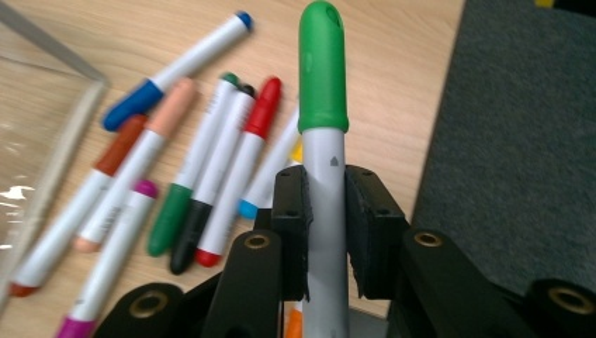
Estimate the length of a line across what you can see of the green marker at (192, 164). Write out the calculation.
True size ≈ 13.3 cm
Edges: (155, 255), (231, 73)
Size in the image = √((231 - 155)² + (255 - 73)²) = 197 px
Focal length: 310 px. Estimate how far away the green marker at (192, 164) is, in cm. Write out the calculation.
Distance from the camera = focal length × true size / size in the image = 310 × 13.3 / 197 = 20.9 cm
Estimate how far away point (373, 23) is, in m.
0.24
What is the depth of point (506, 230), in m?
0.82
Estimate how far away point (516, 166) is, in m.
0.87
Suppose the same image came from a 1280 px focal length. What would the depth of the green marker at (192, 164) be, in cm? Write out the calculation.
Distance from the camera = focal length × true size / size in the image = 1280 × 13.3 / 197 = 86.4 cm
